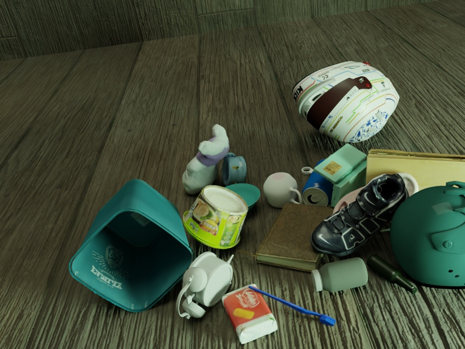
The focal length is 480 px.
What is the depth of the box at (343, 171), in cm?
123.2
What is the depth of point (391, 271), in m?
0.977
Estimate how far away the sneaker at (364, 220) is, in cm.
101.8
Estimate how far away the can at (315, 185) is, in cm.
126.5
